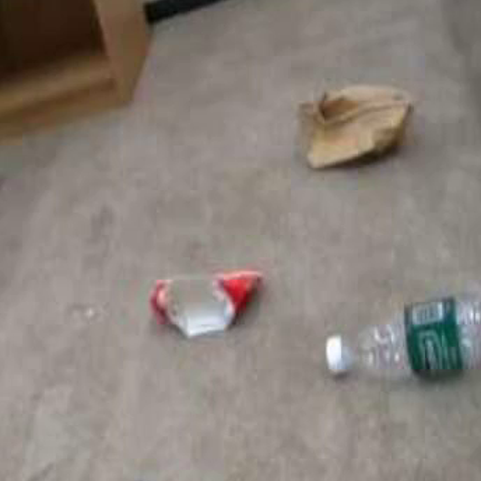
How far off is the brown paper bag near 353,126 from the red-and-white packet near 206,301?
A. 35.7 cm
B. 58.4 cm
A.

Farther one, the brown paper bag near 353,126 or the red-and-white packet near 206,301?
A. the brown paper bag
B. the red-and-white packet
A.

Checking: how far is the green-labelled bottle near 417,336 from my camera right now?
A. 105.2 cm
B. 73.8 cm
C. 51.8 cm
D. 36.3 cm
B.

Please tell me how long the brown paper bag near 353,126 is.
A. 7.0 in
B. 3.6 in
A.

